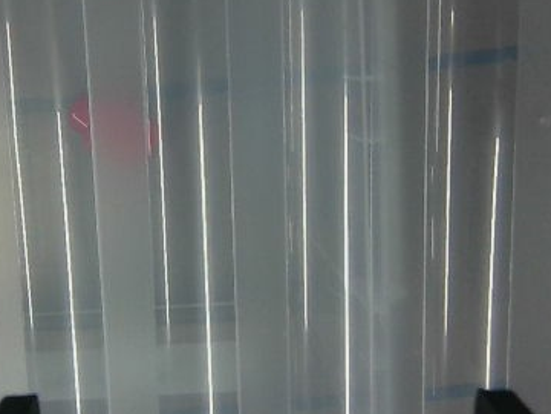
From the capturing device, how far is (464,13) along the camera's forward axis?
0.480m

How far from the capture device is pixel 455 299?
1.733 ft

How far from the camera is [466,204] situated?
1.679ft

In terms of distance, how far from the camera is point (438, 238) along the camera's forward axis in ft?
1.694

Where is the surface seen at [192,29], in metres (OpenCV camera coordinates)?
(-0.055, -0.118, 0.462)

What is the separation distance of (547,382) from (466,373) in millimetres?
60

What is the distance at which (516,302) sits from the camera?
53.2 centimetres

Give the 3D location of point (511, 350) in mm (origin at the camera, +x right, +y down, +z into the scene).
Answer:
(170, 102, 541)

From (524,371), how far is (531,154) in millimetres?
161

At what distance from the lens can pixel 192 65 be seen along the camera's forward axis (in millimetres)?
468

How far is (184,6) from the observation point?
0.458 m

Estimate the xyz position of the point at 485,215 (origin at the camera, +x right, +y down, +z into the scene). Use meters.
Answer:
(0.147, 0.005, 0.515)

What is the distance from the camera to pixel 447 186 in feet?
1.665

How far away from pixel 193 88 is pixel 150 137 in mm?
45

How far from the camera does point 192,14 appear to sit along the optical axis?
460mm

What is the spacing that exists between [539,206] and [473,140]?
67 millimetres
